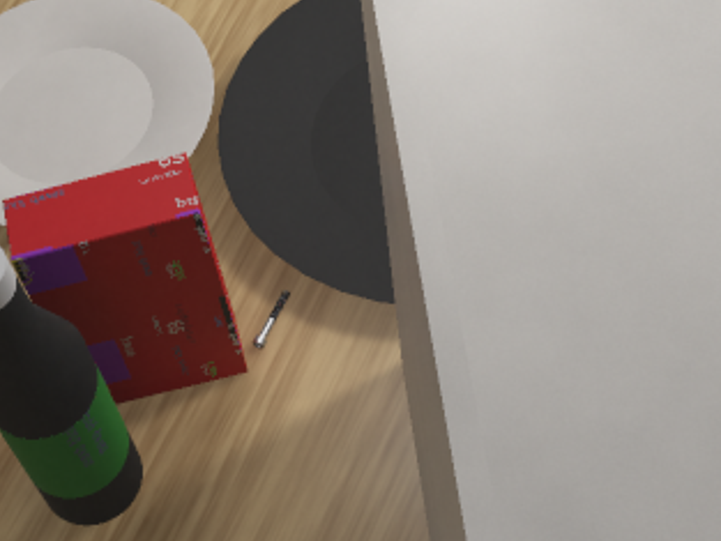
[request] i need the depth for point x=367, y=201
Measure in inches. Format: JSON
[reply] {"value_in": 35.5}
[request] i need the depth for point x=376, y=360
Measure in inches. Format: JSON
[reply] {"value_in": 33.5}
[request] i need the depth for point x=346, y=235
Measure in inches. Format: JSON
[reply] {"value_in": 34.9}
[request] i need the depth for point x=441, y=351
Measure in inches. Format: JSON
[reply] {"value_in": 15.2}
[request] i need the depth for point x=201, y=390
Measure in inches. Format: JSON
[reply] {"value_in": 33.4}
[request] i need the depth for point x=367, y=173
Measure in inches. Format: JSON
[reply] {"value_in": 36.0}
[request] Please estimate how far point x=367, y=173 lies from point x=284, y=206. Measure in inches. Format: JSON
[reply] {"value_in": 2.3}
